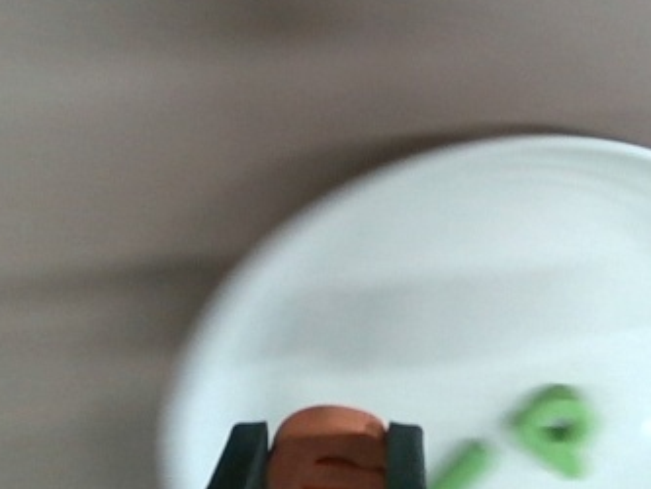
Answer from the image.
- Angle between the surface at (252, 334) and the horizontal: 41°
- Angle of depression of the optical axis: 65°
